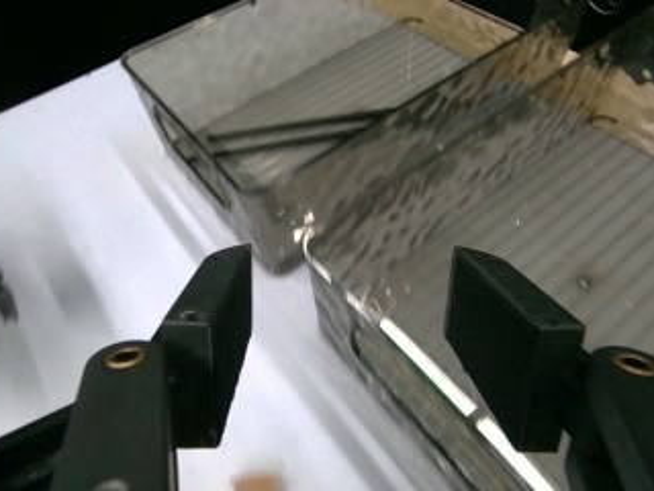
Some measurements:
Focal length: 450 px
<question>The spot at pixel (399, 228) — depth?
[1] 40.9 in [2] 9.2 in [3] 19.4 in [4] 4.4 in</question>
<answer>2</answer>
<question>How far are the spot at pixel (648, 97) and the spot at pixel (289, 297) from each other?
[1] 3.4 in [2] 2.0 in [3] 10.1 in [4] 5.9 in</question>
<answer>3</answer>
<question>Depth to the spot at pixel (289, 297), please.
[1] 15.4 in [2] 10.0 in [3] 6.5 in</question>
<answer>2</answer>
